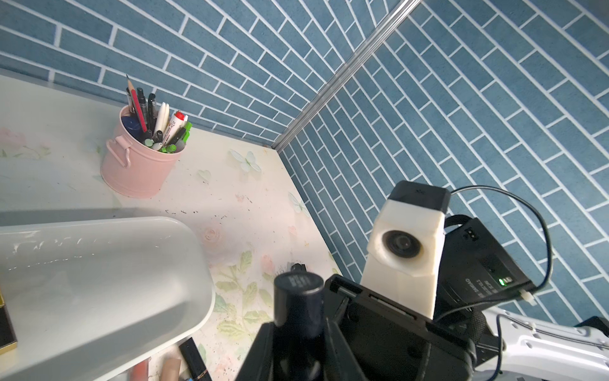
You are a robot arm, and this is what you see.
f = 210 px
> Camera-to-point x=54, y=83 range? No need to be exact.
about 0.39 metres
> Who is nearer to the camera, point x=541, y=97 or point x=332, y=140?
point x=541, y=97
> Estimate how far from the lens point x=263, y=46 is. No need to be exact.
about 0.53 metres
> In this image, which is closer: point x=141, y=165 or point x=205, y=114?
point x=141, y=165
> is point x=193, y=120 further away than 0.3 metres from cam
yes
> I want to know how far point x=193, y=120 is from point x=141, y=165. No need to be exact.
about 0.33 metres
